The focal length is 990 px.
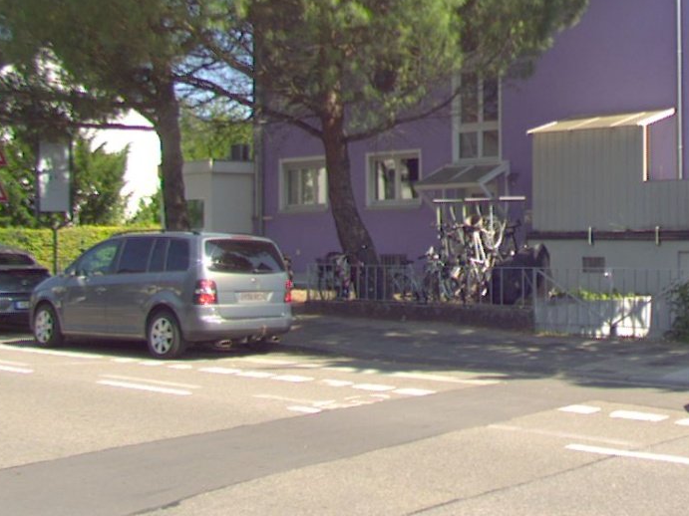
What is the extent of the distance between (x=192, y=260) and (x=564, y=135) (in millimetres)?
9553

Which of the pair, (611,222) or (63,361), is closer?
(63,361)

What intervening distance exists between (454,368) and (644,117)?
9.59 m

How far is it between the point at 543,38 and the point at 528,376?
591 centimetres

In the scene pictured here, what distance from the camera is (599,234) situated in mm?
19220

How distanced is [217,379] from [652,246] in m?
10.1

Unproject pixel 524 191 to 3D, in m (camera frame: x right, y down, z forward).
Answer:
(4.13, -1.46, 22.32)

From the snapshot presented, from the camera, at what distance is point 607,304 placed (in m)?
16.6

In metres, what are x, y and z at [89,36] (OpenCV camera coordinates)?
(-4.00, -3.50, 16.98)

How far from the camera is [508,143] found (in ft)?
74.5

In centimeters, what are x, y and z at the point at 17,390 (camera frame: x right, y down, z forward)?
(-324, 131, 1102)

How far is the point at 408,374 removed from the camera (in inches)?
461

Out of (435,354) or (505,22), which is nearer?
(435,354)

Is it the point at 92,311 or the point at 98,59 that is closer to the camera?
the point at 92,311

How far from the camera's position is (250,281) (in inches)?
527

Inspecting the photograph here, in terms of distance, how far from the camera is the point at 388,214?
25.4 metres

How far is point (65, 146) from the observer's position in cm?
2451

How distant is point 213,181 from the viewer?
2853 cm

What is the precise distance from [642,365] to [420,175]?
16.1 metres

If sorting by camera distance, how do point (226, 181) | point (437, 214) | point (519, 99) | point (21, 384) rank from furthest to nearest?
point (226, 181) → point (519, 99) → point (437, 214) → point (21, 384)

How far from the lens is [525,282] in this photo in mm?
18743

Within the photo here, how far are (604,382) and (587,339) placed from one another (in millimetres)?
3580

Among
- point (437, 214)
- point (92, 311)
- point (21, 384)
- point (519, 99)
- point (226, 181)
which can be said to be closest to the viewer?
point (21, 384)
